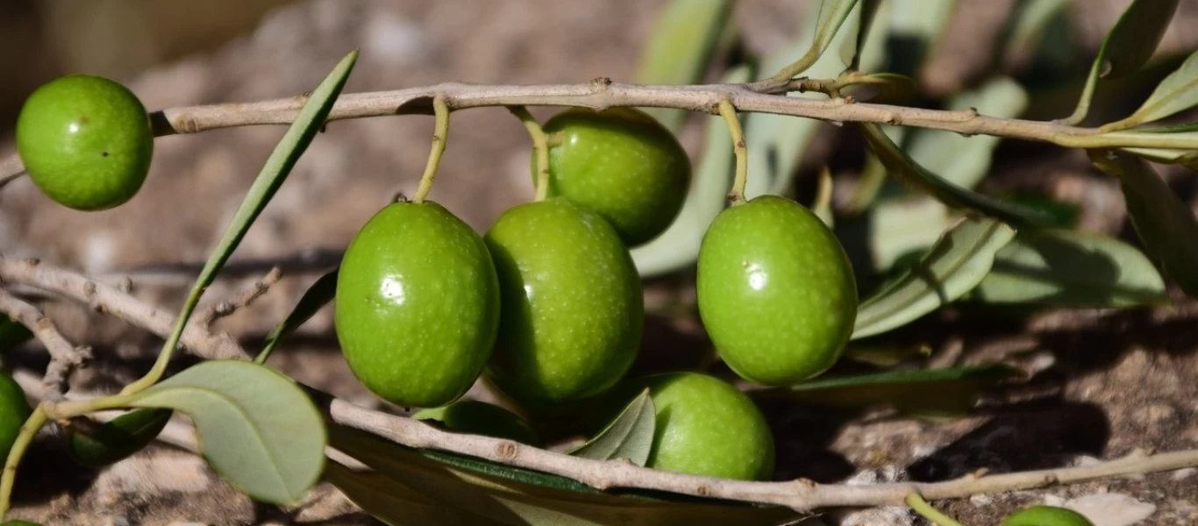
The breadth of the olive fruit at column 416, row 304 is about 1.8 cm.
The span of the olive stem at column 435, row 149 along its longest direction is 1.2 cm.
The length of the thin twig at column 241, row 299 is about 1.1 cm.
